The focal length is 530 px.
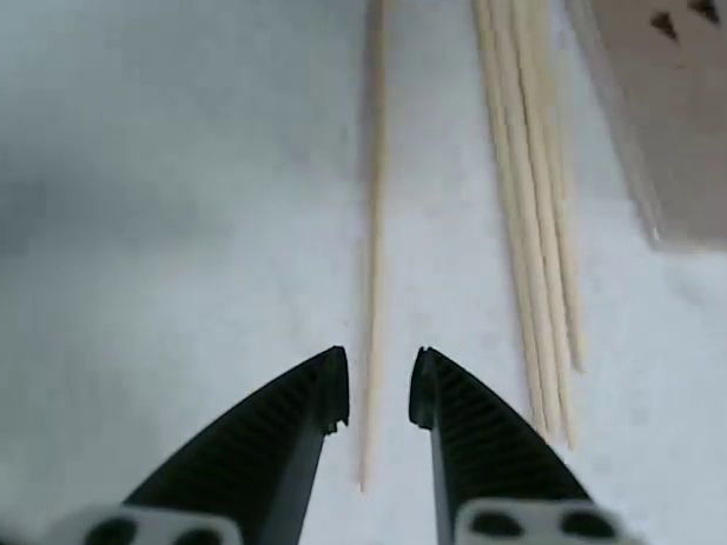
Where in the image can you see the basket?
[673,111]

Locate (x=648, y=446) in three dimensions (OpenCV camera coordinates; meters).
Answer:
(0.125, 0.076, 0.229)

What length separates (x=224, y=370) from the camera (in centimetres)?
19.4

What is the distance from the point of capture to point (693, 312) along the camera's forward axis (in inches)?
8.79

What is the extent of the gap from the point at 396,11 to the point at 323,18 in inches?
1.01

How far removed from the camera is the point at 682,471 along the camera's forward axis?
0.234 meters

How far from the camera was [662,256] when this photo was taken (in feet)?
0.710

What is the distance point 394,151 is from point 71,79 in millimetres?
107

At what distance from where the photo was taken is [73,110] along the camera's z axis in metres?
0.173

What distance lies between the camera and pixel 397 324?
0.662 ft

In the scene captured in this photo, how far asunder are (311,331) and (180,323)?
1.81 inches

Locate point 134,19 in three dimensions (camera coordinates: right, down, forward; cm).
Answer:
(-7.3, -8.1, 17.2)

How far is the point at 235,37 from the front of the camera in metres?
0.178

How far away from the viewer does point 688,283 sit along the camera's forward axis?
0.220 metres

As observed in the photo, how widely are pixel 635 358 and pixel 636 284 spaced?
32mm
